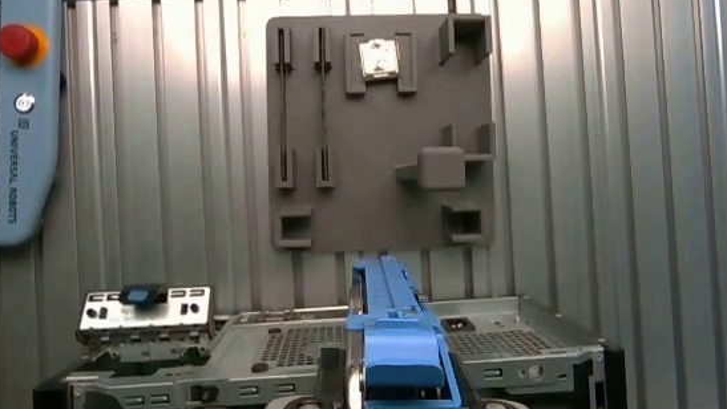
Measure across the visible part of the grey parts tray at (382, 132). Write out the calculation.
Physical size ~ 20.1 cm
Edge pixels: (268, 135), (493, 130)
Apparent size = sqrt((493 - 268)**2 + (135 - 130)**2) = 225 px
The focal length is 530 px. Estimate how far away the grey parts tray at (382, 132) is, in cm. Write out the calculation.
Distance from the camera = focal length * physical size / apparent size = 530 * 20.1 / 225 = 47.3 cm
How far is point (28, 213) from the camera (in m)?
0.448
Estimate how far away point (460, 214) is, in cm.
46.6
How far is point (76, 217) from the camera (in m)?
0.486
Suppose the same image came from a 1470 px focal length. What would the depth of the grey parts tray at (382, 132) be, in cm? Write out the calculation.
Distance from the camera = focal length * physical size / apparent size = 1470 * 20.1 / 225 = 131.3 cm
